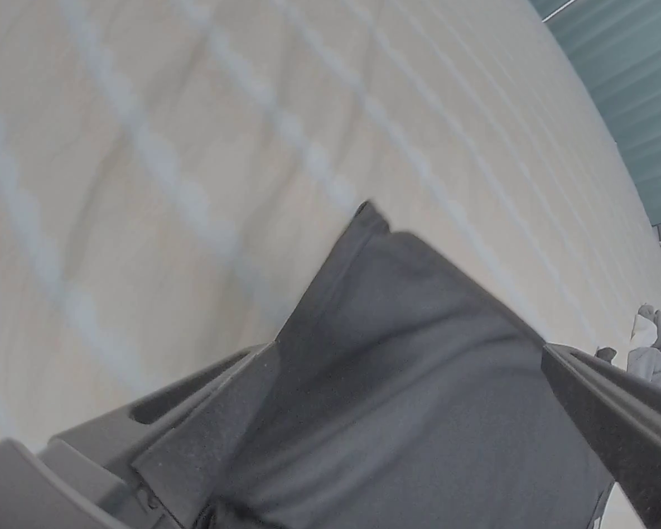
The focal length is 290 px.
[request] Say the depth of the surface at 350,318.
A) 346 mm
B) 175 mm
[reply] B
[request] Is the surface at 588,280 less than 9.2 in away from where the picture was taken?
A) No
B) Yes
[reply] A
